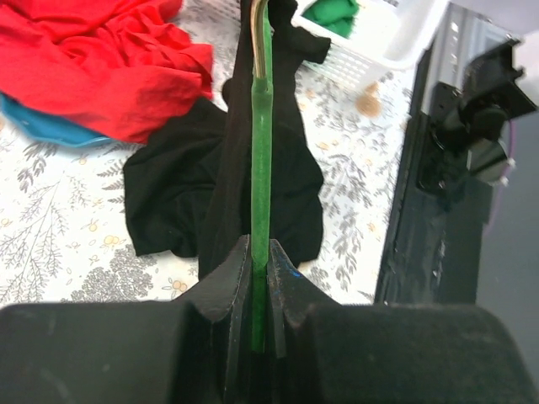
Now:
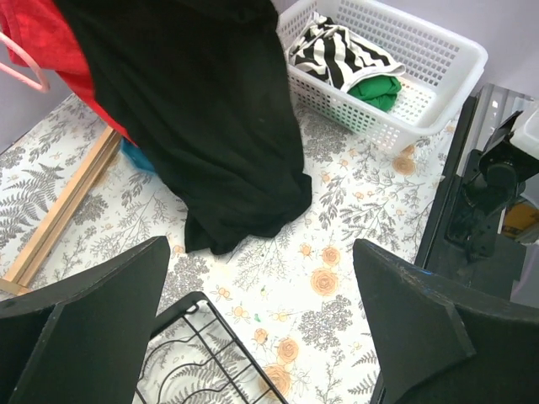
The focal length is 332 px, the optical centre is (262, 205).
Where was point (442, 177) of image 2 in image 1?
[409, 116]
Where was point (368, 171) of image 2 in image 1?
[330, 115]
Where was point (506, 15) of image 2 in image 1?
out of view
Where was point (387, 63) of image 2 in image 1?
out of view
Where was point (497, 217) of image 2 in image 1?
[464, 158]
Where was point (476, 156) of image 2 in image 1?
[442, 91]
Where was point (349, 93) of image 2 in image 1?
[303, 16]
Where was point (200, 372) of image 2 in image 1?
hidden
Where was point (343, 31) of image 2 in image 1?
out of view
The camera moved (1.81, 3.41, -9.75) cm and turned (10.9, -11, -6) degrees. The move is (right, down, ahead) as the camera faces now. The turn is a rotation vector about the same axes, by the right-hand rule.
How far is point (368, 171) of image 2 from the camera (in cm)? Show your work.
Same point in image 1: (330, 115)
Lens distortion: small
Corrected for the turn = (330, 115) rotated by (-10.9, 11, 6) degrees = (403, 188)
Shift in x = 403 - 368 = 35 px
Pixels from centre = 403 - 262 = 141 px
Depth = (focal length * move right - pixels from centre * move ahead) / shift = (332 * 1.81 - 141 * (-9.75)) / 35 = (600.92 - (-1374.75)) / 35 = 1975.67 / 35 = 56.4 cm
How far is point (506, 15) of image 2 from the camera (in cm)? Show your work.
Same point in image 1: out of view, so can't triangulate
Estimated depth: about 56.9 cm
